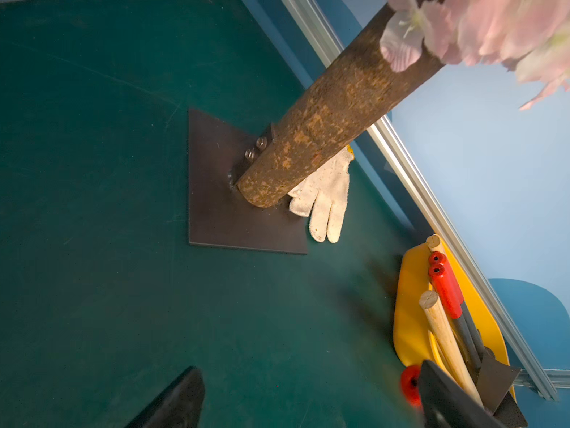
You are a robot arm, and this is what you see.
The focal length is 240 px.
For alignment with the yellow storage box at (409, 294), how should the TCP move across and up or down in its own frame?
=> right: 6.0 inches / down: 6.3 inches
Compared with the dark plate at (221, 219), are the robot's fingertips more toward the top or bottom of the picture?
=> bottom
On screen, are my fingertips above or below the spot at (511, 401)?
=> above
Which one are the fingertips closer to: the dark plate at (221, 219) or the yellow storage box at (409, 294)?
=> dark plate
